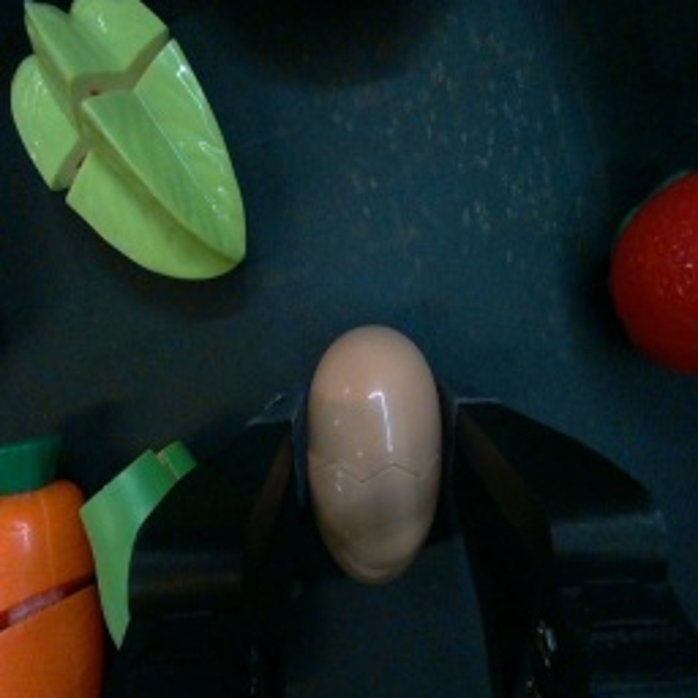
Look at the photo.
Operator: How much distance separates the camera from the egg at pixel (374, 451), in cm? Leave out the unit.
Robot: 11.4
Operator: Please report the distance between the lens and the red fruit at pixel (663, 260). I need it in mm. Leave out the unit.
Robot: 119
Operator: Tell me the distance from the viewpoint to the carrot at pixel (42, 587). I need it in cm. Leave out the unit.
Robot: 12.4
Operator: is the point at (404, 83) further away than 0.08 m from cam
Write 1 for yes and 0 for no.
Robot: 1
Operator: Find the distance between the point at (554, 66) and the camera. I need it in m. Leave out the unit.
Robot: 0.158
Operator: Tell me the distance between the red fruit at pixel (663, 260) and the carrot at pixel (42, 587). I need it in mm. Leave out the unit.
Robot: 192
